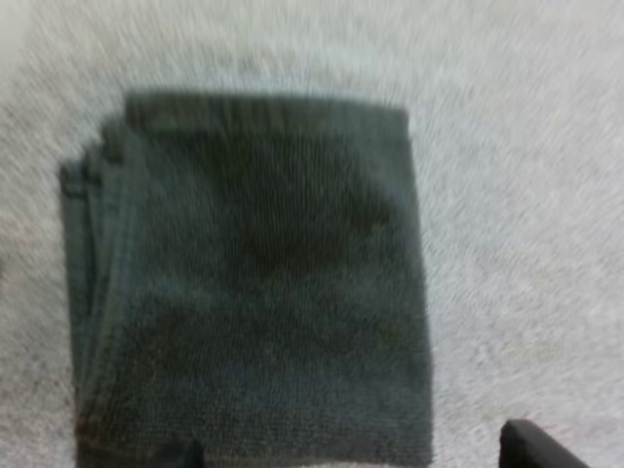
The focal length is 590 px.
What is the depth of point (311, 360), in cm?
23.2
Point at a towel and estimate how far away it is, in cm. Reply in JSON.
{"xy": [246, 280], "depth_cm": 20.2}
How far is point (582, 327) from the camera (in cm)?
26.5
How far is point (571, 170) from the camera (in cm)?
26.5
